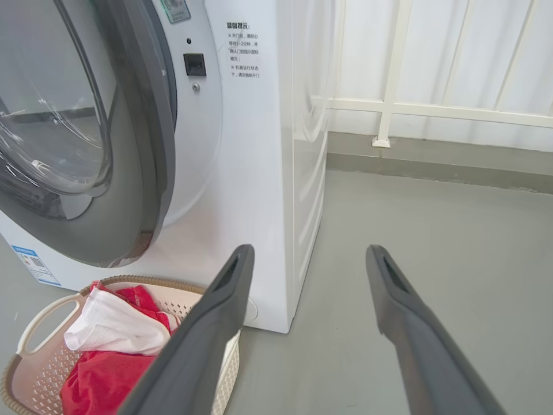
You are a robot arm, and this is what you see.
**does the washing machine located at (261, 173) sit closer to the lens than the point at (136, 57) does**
No.

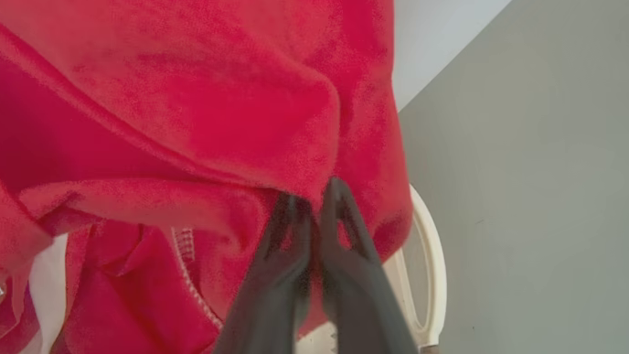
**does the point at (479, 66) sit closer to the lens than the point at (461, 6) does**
No.

